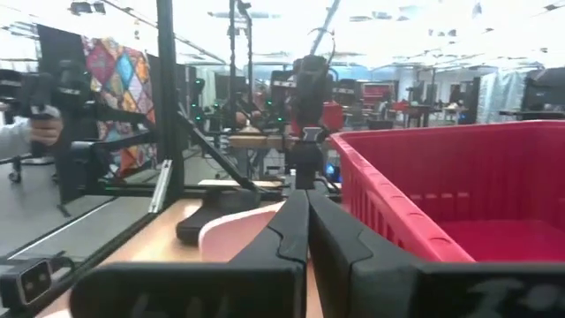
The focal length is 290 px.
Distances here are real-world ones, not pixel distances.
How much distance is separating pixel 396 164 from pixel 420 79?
5701 millimetres

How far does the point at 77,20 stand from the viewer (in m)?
3.896

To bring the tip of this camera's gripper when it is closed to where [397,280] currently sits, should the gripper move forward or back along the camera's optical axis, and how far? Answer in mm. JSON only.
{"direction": "back", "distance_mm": 65}

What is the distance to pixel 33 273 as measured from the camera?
0.373m

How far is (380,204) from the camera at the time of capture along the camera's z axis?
0.219 metres

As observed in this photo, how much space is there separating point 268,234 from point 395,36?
6.225 m

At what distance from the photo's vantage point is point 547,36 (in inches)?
198.13

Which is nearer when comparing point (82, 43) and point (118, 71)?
point (82, 43)

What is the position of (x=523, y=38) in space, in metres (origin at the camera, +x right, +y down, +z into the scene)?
(4.411, -2.175, 5.195)

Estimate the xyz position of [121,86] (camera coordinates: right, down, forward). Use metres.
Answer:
(-2.074, -0.918, 3.664)

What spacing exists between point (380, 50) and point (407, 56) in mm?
543

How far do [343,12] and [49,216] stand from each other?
17.652 feet

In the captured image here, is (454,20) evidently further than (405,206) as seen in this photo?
Yes

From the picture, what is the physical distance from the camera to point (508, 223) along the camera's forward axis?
1.895ft

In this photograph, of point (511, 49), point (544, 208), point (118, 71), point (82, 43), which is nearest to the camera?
point (544, 208)

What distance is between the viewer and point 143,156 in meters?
3.894

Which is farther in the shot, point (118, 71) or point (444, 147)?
point (118, 71)

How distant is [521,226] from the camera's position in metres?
0.559

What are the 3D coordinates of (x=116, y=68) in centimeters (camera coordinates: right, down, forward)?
(-210.2, -112.9, 361.0)

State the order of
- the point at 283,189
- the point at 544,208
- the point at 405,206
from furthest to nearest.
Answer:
the point at 283,189, the point at 544,208, the point at 405,206

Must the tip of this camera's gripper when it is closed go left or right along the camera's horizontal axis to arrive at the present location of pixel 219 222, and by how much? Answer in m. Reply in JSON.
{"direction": "left", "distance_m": 0.113}

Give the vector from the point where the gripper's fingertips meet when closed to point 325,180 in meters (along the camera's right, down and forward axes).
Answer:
(0.109, 0.046, 0.701)

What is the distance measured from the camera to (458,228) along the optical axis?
0.572m

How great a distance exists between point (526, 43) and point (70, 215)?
7.492 meters

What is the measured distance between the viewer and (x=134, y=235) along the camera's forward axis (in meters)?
0.591

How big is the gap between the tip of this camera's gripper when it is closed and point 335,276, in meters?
0.039

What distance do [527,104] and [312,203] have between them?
480.9 centimetres
